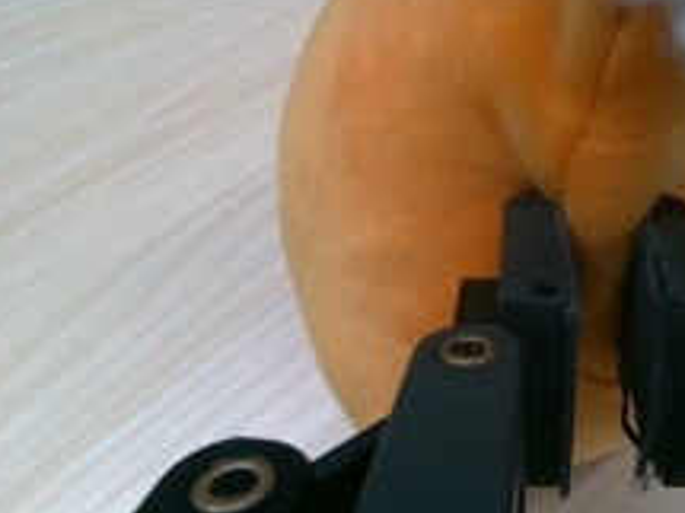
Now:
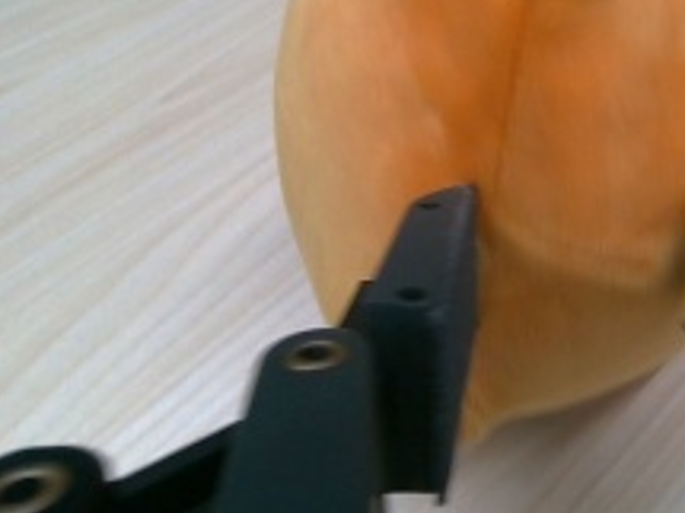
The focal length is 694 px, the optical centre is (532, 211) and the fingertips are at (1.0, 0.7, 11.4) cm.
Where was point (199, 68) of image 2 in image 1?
[191, 87]
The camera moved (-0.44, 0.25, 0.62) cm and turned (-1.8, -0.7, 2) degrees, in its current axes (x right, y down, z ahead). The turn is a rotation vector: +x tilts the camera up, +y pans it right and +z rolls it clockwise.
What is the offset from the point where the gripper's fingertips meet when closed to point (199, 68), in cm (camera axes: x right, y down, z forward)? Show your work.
Match in image 1: (191, 87)
Lens distortion: small
Corrected for the turn = (191, 87) rotated by (1.8, 0.7, -2) degrees = (195, 77)
Shift in y = 77 - 68 = 9 px, too small to triangulate
Depth ~ 26.9 cm
Right of the camera = (x - centre x) * depth / focal length = (199 - 532) * 26.9 / 694 = -12.9 cm
Down from the camera = (y - centre y) * depth / focal length = (68 - 211) * 26.9 / 694 = -5.5 cm
From the fingertips = (right, down, depth) - fingertips = (-12.9, -5.5, 26.9) - (1.0, 0.7, 11.4) = (-13.9, -6.2, 15.5) cm
Between the fingers? no
